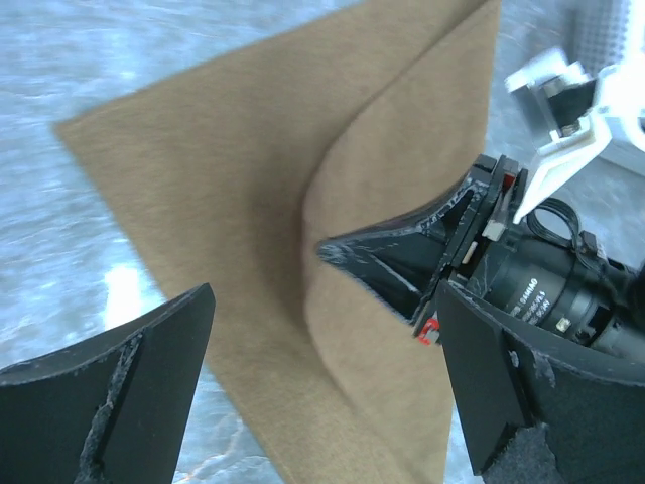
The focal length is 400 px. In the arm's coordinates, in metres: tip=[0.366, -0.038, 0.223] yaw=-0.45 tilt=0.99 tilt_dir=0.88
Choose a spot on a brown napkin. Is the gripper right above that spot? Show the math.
Brown napkin: at (359, 106)
Spot straight below the gripper: (242, 280)
Offset right in the picture ~ 0.111 m
Offset up in the picture ~ 0.170 m
Picture right, in the arm's axes = (cos(yaw), sin(yaw)) = (cos(-0.45), sin(-0.45)) = (0.900, -0.435)
Picture up, in the arm's axes = (-sin(yaw), cos(yaw)) = (0.435, 0.900)
Move = offset right * picture right + offset up * picture up = 0.111 * (0.900, -0.435) + 0.170 * (0.435, 0.900) = (0.174, 0.105) m
New position = tip + move = (0.366, -0.038) + (0.174, 0.105) = (0.540, 0.067) m
Length of the move = sqrt(0.174**2 + 0.105**2) = 0.203 m
Lined up (within 0.02 m)? 0.203 >= 0.02, so no
